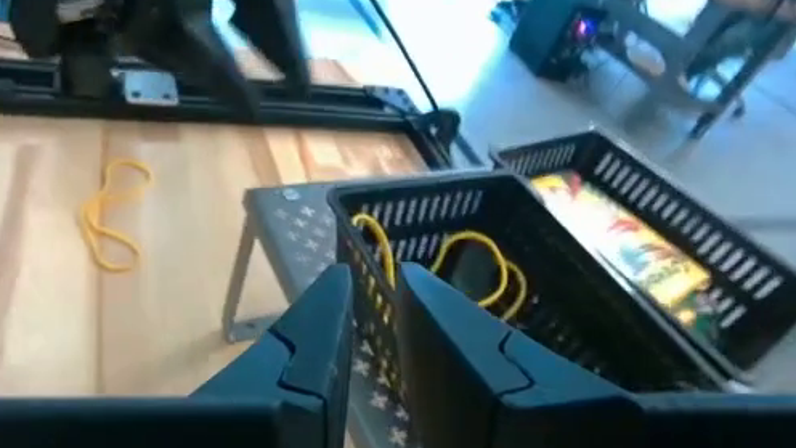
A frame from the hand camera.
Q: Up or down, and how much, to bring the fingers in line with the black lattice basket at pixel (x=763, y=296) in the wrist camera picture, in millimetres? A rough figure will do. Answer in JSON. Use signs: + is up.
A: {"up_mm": -88}
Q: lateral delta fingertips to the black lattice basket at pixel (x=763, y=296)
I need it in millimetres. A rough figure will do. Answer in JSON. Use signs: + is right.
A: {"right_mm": 220}
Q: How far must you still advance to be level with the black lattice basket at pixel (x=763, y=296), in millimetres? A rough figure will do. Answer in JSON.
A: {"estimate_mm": 147}
